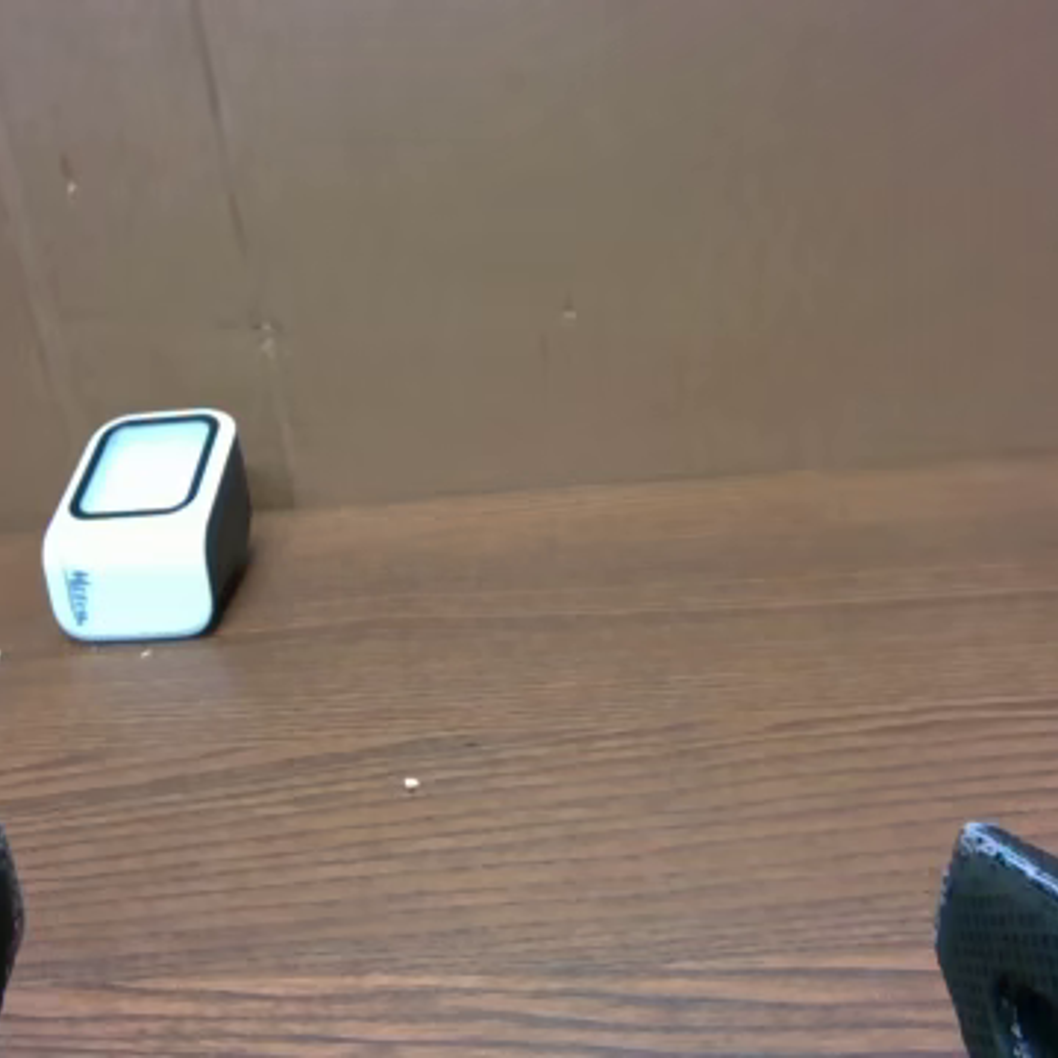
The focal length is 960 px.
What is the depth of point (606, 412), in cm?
61.6
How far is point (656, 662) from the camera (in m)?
0.443
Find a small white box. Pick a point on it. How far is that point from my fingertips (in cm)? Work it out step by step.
Where the fingertips would meet: pixel (471, 875), depth ≈ 9.5 cm
Small white box: pixel (145, 539), depth ≈ 49.2 cm
Forward = object depth - fingertip depth = 49.2 - 9.5 = 39.7 cm
Right of the fingertips ≈ -16.9 cm
Down from the fingertips ≈ -2.7 cm
Total distance = √(forward² + right² + down²) = √(39.7² + (-16.9)² + (-2.7)²) = 43.2 cm
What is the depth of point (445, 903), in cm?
32.8
